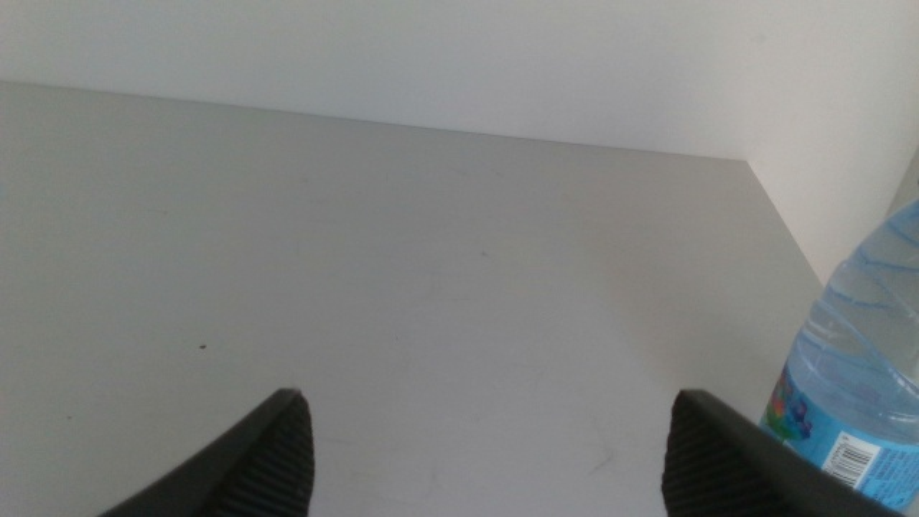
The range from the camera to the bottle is 0.25 m.
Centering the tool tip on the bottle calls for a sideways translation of 0.14 m right.
